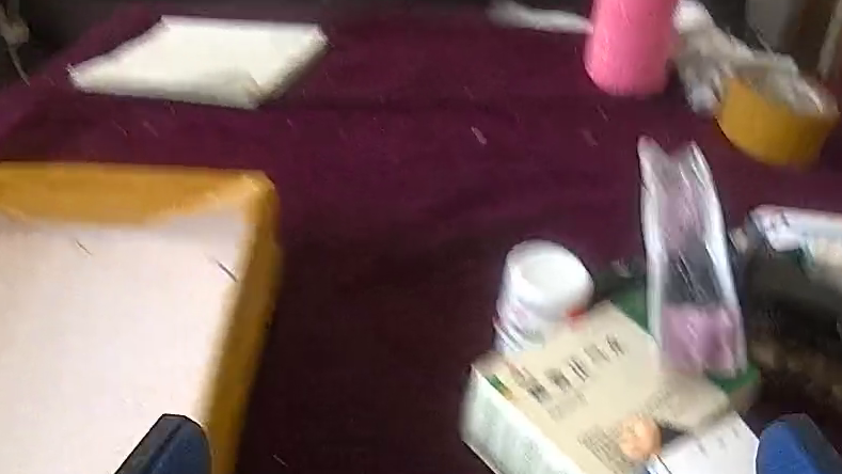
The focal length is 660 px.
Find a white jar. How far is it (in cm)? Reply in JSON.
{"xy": [541, 289], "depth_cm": 24.0}
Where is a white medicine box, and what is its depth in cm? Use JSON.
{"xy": [571, 423], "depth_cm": 19.3}
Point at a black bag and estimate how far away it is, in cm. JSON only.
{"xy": [838, 359], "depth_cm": 24.5}
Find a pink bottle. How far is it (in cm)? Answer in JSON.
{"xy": [632, 17], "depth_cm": 53.6}
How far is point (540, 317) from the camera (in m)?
0.234
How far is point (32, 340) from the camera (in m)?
0.230
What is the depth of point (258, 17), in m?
0.585
